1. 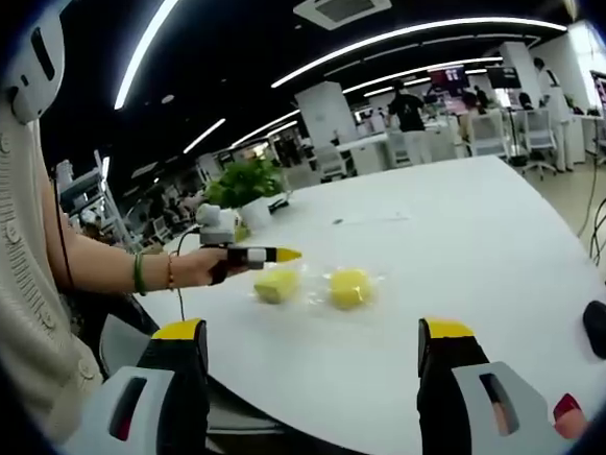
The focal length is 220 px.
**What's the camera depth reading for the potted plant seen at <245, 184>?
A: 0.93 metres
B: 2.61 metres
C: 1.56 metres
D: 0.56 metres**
A

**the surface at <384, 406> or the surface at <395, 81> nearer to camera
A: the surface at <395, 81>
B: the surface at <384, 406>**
B

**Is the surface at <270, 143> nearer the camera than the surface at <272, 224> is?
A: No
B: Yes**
A

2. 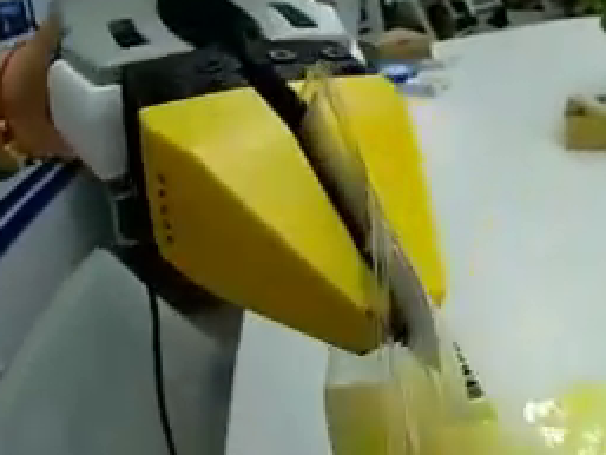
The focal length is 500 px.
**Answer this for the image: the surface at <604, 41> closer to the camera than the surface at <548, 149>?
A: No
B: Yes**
A

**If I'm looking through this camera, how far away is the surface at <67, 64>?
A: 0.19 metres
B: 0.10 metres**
B

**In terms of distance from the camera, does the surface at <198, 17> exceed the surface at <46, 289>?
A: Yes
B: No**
B

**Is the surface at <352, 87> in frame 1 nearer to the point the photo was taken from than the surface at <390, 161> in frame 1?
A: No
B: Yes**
A

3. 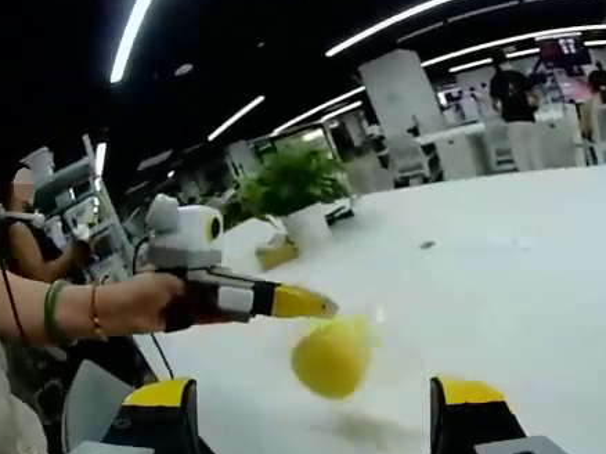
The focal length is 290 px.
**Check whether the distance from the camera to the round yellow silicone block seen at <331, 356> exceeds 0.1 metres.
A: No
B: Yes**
B

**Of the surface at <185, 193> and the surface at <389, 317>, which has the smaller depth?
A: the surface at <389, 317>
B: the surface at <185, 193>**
A

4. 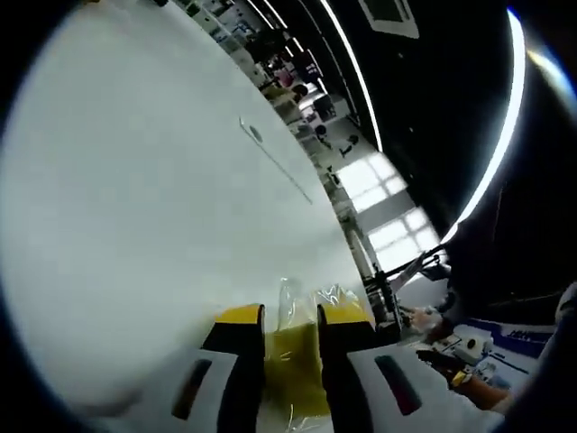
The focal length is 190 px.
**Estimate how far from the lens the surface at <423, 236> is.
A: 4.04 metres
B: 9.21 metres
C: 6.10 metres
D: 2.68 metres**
A

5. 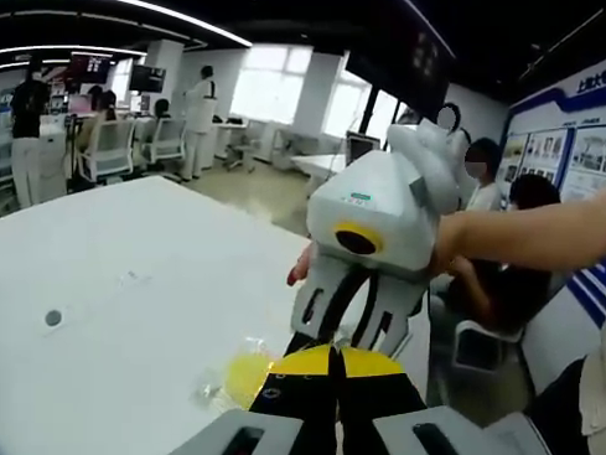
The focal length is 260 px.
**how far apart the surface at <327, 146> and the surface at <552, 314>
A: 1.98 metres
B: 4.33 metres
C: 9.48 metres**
B

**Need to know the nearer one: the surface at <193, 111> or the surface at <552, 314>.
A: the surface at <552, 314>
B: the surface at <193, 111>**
A

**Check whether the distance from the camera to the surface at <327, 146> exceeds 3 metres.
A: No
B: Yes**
B

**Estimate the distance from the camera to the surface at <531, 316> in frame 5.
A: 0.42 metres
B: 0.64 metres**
B

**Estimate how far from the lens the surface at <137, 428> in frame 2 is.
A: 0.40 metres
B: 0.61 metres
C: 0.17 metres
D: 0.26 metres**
A

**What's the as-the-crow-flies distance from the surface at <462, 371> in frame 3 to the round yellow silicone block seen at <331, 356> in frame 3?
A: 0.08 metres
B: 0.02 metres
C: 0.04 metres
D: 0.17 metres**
D

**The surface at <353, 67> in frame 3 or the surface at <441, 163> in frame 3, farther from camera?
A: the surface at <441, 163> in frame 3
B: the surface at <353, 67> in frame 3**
B

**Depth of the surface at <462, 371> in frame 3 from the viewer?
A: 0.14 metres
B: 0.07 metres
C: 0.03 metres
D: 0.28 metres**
D

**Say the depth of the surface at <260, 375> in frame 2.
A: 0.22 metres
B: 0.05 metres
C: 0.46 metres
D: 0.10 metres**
C

